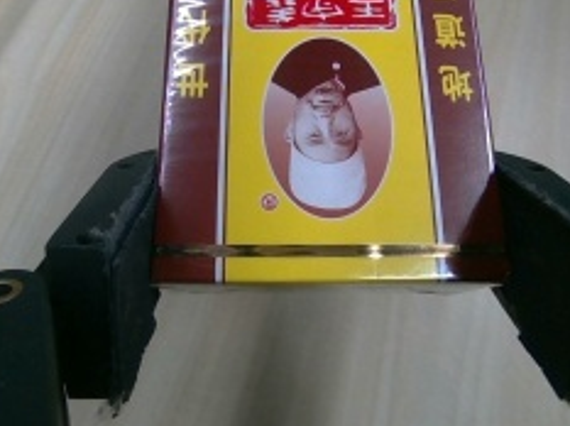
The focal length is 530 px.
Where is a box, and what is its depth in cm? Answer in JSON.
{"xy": [329, 179], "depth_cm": 8.0}
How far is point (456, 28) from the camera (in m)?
0.090
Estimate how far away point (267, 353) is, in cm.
15.9
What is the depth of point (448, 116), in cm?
8.4
